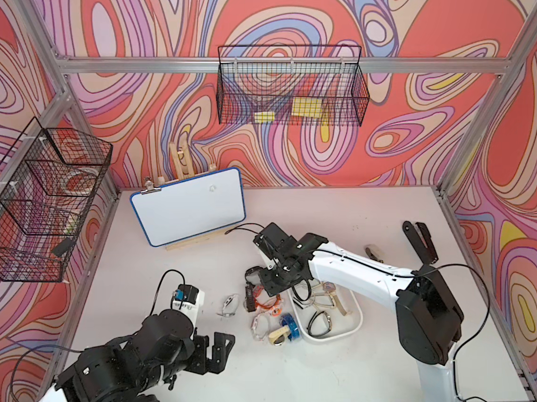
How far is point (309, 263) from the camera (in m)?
0.635
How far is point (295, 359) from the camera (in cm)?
85.9
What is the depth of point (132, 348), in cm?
49.6
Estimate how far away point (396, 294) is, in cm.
51.7
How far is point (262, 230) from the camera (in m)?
0.724
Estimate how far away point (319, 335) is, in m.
0.885
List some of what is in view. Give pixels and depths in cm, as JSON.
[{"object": "white pink kids watch", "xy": [259, 325], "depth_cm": 90.5}, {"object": "blue framed whiteboard", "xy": [187, 208], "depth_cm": 91.2}, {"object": "dark brown leather watch", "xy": [250, 298], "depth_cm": 90.6}]
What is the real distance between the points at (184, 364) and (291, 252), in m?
0.273
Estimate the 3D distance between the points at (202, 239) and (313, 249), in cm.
49.5
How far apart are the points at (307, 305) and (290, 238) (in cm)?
28.0
